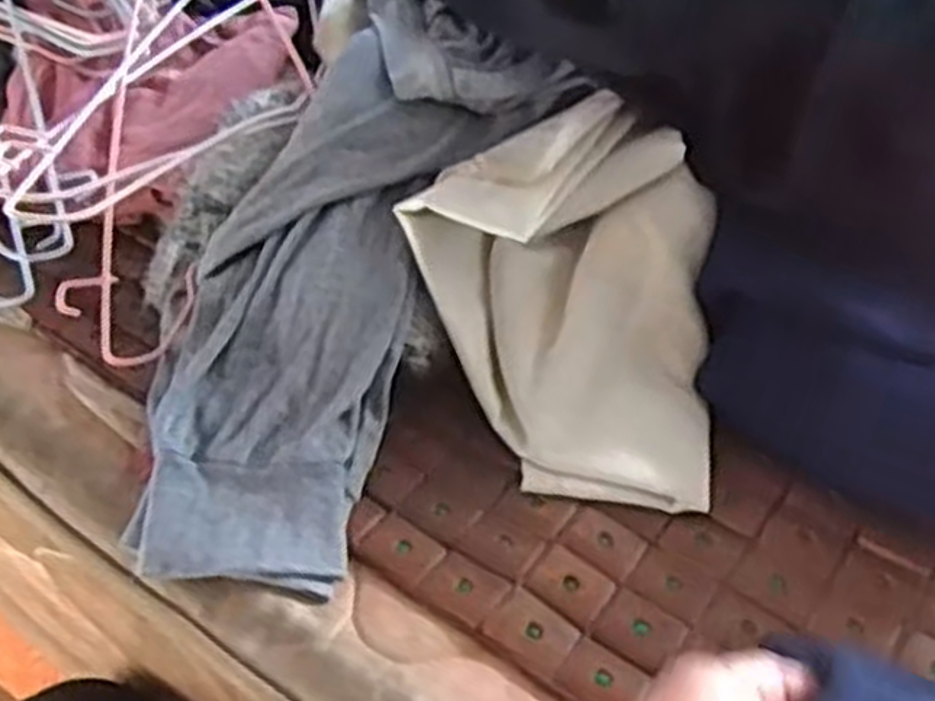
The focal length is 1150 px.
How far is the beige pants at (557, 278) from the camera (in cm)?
63.6
